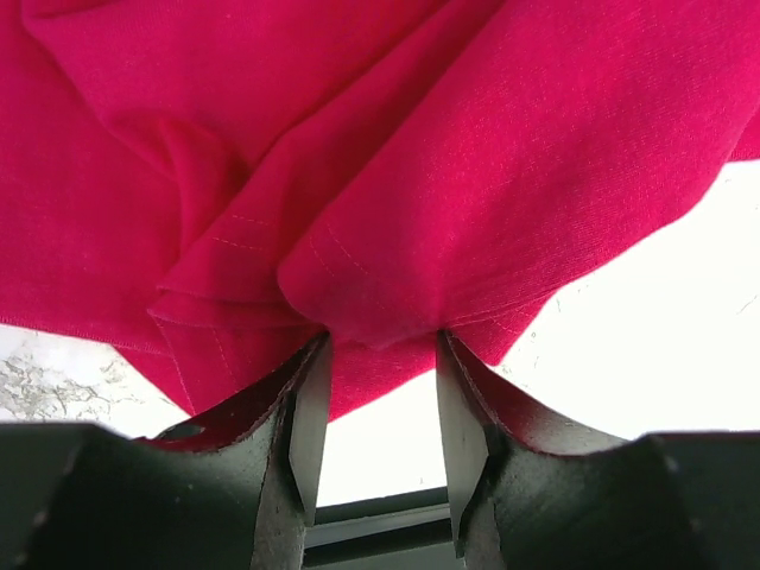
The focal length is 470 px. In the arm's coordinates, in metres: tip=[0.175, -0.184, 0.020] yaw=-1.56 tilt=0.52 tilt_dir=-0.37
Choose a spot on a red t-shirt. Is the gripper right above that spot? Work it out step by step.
Red t-shirt: at (392, 202)
Where the gripper would land: (381, 344)
Offset right in the picture ≈ -0.001 m
Offset up in the picture ≈ 0.051 m
Picture right, in the arm's axes = (cos(yaw), sin(yaw)) = (cos(-1.56), sin(-1.56)) = (0.011, -1.000)
Picture up, in the arm's axes = (-sin(yaw), cos(yaw)) = (1.000, 0.011)
Move = offset right × picture right + offset up × picture up = -0.001 × (0.011, -1.000) + 0.051 × (1.000, 0.011) = (0.051, 0.002) m
Goal = tip + move = (0.175, -0.184) + (0.051, 0.002) = (0.226, -0.182) m
Distance to move = √(0.051² + 0.002²) = 0.051 m
Lined up (within 0.02 m)? 0.051 ≥ 0.02, so no
